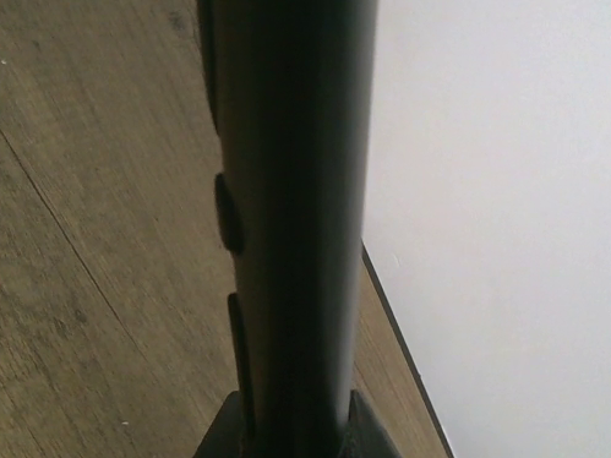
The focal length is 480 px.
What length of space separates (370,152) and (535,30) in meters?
0.15

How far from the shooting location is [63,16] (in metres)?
0.24

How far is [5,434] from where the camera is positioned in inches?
6.67

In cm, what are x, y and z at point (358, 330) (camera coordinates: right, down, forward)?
(4.2, 8.0, 37.3)

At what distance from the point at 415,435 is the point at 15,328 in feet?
1.09

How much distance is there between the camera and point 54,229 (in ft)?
0.67

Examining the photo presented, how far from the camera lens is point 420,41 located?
14.22 inches

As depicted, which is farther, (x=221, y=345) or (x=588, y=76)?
(x=588, y=76)

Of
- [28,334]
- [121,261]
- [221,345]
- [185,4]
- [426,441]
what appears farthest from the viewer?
[426,441]

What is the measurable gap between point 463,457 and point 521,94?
0.37 m

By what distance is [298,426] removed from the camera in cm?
6.6

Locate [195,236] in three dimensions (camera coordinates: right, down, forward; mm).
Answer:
(-61, 5, 266)

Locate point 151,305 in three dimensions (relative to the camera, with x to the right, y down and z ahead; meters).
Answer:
(-0.075, 0.037, 0.232)

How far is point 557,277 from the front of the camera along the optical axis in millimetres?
374

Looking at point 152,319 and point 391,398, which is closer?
point 152,319

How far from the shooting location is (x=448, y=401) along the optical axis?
46.9 centimetres

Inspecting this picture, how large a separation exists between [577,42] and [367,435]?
335 millimetres

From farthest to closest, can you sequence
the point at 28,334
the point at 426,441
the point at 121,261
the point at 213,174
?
the point at 426,441, the point at 213,174, the point at 121,261, the point at 28,334

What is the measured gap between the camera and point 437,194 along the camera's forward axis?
398 mm

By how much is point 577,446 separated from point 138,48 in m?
0.47

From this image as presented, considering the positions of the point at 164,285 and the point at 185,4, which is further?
the point at 185,4

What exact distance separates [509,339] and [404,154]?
187 millimetres

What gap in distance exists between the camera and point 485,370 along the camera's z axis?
43.6cm
